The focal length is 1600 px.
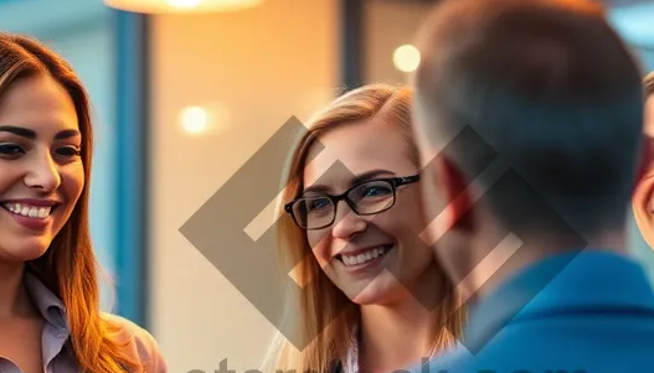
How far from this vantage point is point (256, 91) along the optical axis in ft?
23.6

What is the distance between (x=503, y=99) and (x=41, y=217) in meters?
1.32

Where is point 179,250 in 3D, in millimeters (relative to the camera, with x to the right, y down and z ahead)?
(-647, 284, 7044)

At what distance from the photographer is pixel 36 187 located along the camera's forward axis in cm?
235

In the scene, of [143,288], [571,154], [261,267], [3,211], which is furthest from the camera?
[143,288]

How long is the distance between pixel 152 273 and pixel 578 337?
5.91m

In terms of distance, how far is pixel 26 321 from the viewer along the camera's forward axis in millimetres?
2407

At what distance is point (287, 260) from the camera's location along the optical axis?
2542 mm

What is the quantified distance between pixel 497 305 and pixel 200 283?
592 cm

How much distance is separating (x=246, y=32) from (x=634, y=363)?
607 centimetres

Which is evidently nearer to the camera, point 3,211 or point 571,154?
point 571,154

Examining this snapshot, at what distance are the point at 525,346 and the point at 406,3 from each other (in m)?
6.23

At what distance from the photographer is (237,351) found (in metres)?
7.09

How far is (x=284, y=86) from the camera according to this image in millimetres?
7220

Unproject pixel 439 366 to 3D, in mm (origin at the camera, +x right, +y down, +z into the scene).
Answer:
(86, 137, 1218)

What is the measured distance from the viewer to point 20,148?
2378 millimetres

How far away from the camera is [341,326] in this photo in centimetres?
253

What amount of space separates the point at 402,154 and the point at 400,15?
4944 millimetres

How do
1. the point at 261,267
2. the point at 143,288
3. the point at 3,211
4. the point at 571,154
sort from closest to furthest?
the point at 571,154
the point at 3,211
the point at 261,267
the point at 143,288

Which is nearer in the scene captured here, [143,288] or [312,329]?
[312,329]

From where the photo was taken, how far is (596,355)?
1.15 m

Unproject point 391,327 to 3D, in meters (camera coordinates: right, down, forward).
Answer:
(0.10, 0.22, 2.46)

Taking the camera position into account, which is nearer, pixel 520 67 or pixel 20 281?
pixel 520 67
